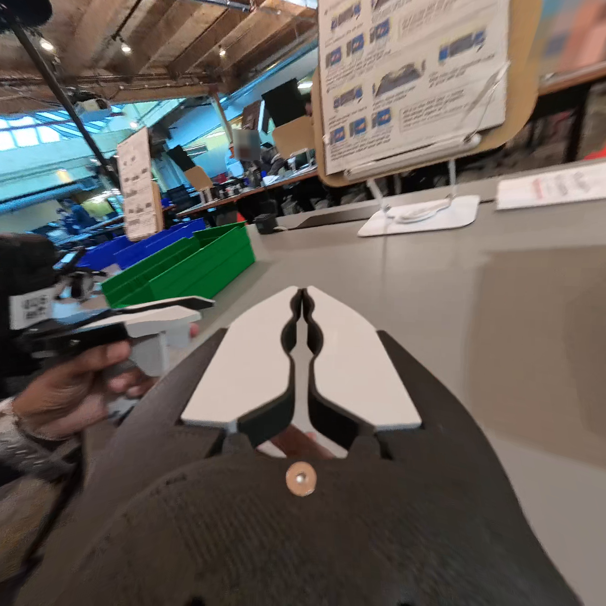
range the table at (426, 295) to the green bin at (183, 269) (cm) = 42
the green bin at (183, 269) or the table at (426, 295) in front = table
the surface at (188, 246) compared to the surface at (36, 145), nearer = surface at (188, 246)
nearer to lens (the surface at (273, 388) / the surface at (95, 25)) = surface at (273, 388)
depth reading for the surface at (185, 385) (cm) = 7
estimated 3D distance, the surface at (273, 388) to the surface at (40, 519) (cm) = 170
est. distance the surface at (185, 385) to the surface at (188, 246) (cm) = 72
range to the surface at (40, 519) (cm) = 105
